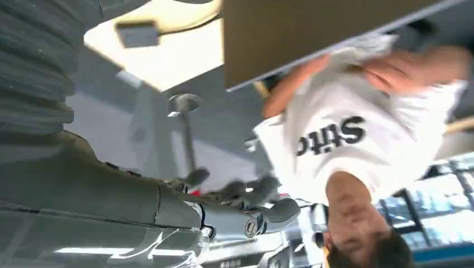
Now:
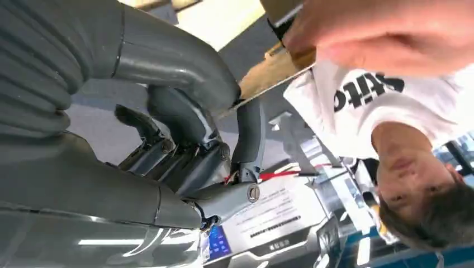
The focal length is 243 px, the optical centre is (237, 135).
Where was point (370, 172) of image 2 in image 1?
[326, 213]
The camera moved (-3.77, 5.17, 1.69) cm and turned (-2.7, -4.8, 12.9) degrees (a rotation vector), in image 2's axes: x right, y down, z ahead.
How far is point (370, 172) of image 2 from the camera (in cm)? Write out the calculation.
In image 1: (326, 213)
Lens distortion: small
Corrected for the turn = (326, 213) rotated by (2.7, 4.8, -12.9) degrees = (363, 179)
Shift in x = 363 − 370 = -7 px, too small to triangulate
Depth ≈ 154.3 cm
